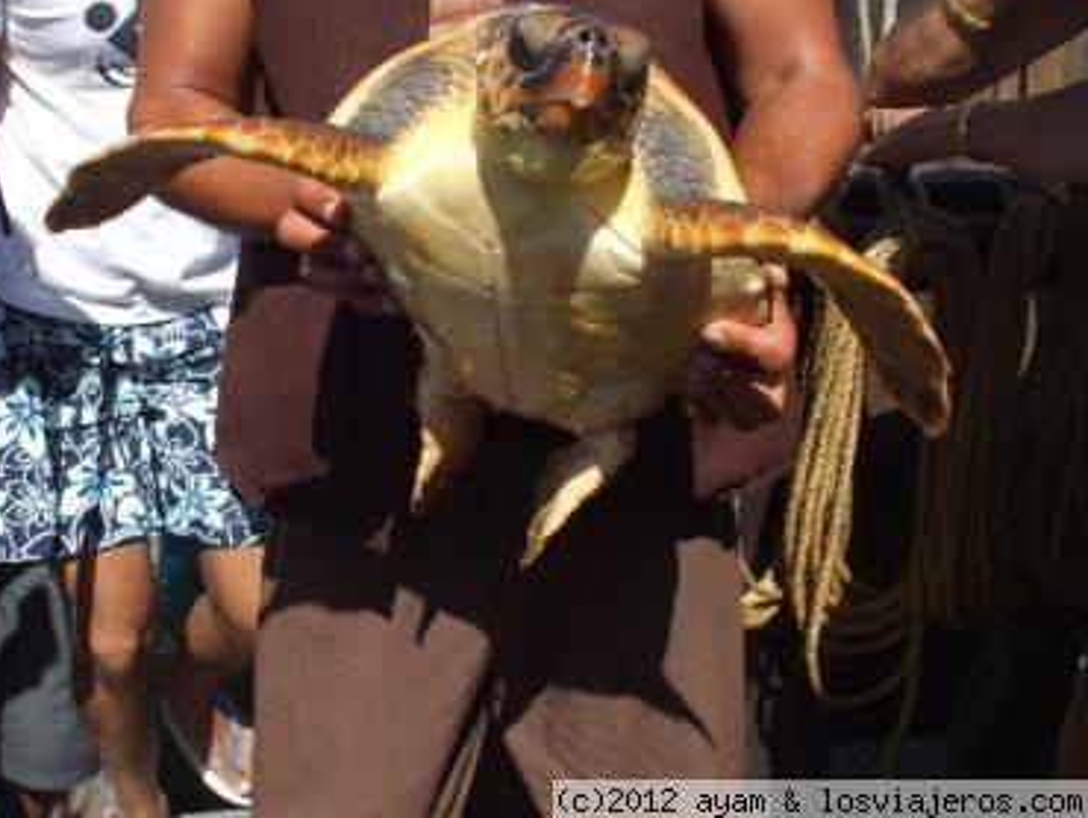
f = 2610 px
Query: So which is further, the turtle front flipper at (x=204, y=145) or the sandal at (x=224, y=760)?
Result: The more distant is the sandal.
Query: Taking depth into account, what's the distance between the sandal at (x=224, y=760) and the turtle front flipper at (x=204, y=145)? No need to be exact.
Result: Just about 4 feet.
